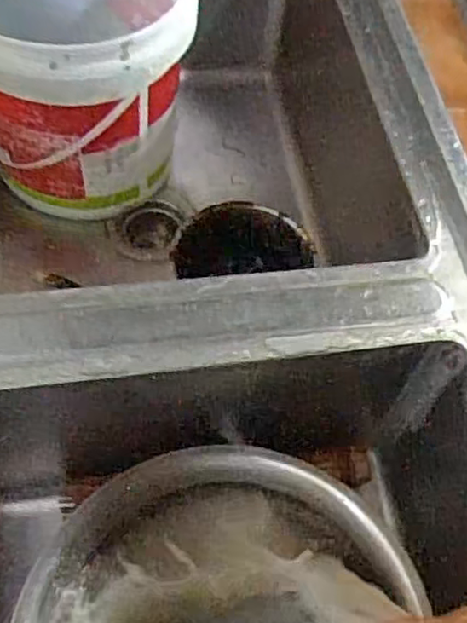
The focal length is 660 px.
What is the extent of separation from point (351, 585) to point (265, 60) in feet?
2.269

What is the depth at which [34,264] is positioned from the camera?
0.799m

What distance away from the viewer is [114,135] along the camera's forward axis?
69.2 cm

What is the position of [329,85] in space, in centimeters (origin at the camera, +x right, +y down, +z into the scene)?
(13.2, -30.9, 92.0)

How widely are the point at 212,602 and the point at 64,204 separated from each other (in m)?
0.466

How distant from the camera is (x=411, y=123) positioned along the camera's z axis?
612 mm

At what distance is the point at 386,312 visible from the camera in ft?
1.634

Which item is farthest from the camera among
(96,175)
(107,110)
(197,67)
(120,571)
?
(197,67)

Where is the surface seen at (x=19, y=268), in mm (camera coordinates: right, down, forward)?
(-252, -50, 794)

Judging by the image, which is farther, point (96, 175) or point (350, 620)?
point (96, 175)

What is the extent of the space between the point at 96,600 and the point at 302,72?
702 millimetres

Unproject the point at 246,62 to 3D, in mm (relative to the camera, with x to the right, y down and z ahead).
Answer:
(19, -336, 914)

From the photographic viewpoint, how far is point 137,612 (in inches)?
21.22

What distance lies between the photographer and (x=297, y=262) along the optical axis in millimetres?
745

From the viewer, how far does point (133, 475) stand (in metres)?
0.547

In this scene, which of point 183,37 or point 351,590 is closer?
point 351,590

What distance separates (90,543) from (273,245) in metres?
0.368

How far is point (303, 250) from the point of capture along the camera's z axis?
0.726 metres

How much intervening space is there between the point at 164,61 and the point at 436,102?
0.257m

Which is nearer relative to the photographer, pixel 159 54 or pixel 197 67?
pixel 159 54

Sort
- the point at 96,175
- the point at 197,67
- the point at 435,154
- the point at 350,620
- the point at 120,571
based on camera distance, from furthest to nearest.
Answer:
the point at 197,67 > the point at 96,175 > the point at 435,154 > the point at 120,571 > the point at 350,620

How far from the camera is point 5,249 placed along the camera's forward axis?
78.3 centimetres

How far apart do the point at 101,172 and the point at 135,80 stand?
0.130 meters
